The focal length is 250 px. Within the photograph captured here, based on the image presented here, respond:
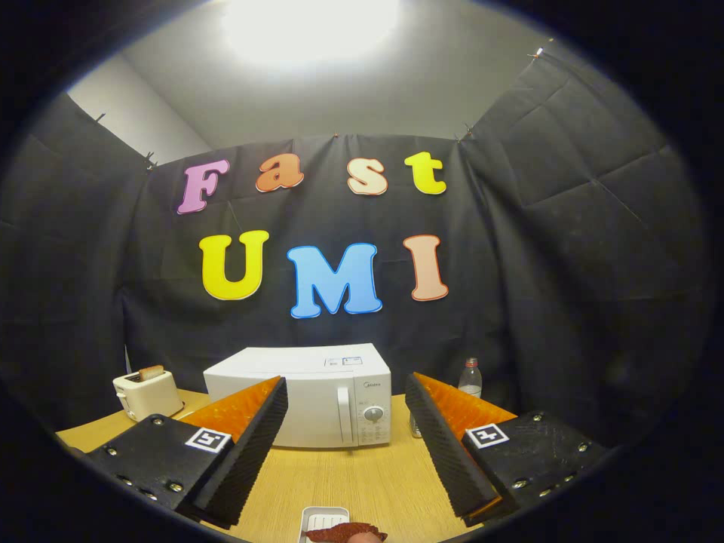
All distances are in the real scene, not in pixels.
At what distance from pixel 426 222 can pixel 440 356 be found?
0.600 m

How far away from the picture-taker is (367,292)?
2.928 feet

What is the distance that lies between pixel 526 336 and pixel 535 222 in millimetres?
431

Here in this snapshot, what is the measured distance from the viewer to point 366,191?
98.9 centimetres

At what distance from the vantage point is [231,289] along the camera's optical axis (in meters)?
0.856

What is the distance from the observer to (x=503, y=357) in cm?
77.7

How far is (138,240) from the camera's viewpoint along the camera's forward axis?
0.800 m

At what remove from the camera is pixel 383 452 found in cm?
38.7

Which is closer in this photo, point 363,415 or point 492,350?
point 363,415

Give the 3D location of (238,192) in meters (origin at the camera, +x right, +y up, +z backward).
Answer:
(-0.542, 0.411, -0.955)

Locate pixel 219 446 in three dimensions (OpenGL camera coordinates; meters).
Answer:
(-0.050, -0.071, -0.054)

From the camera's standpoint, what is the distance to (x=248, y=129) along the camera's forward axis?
1.902 meters

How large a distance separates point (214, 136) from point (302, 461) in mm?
3007

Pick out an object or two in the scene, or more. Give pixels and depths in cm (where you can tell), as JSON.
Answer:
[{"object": "small white tray", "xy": [323, 520]}, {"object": "white microwave", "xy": [310, 400], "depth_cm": 39.5}, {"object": "wooden worktop", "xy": [348, 475]}, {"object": "toaster", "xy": [148, 392]}, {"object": "clear bottle", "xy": [470, 379]}]

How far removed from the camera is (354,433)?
0.397 meters

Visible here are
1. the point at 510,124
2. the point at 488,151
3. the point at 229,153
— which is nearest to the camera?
the point at 510,124

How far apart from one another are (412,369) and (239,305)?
70.1cm

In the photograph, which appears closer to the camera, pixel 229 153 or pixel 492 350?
pixel 492 350
